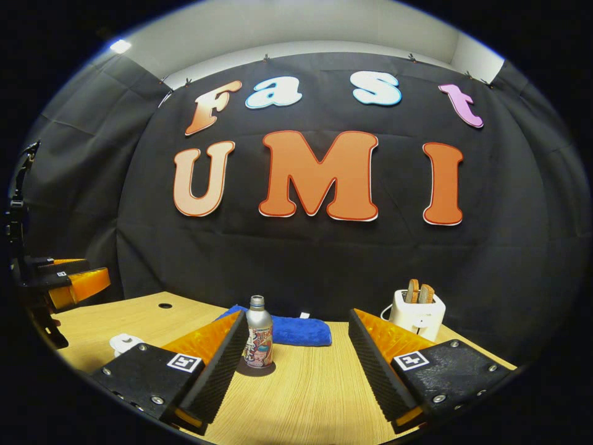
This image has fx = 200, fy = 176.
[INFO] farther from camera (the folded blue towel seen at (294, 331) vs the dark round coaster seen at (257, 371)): the folded blue towel
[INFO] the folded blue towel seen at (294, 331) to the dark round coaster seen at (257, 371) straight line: 182 mm
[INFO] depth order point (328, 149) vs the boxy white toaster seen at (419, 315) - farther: point (328, 149)
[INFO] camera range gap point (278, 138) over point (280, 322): 83 mm
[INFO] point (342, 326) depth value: 545 mm
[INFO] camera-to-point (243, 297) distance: 626 mm
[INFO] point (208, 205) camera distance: 639 mm
